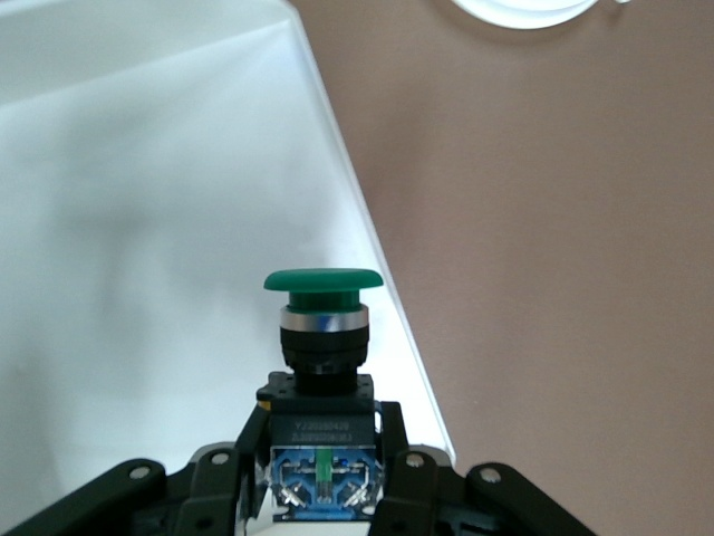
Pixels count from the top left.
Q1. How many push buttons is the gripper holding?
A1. Just one

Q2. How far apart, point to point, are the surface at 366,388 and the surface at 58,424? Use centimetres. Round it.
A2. Looks like 19 centimeters.

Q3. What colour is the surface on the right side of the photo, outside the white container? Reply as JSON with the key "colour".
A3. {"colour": "brown"}

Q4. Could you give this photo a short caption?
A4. Gripper holding a green push button

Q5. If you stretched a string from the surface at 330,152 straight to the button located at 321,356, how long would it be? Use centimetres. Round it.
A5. 14 centimeters or so.

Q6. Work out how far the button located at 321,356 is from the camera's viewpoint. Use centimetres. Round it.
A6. I'd estimate 13 centimeters.

